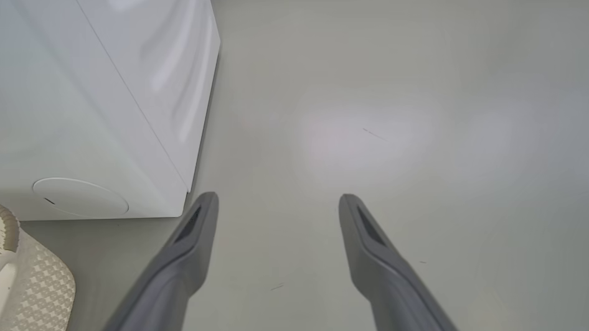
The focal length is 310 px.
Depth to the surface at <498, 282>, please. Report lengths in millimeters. About 342 mm from the camera.
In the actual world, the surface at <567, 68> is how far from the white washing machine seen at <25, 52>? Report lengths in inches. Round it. approx 29 in
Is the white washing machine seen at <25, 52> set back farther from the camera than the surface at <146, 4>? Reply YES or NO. NO
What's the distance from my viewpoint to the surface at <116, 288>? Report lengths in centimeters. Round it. The surface at <116, 288> sits about 36 cm away.
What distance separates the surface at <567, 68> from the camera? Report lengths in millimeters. I'd say 530 mm.
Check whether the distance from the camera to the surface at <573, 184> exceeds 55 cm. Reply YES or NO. NO
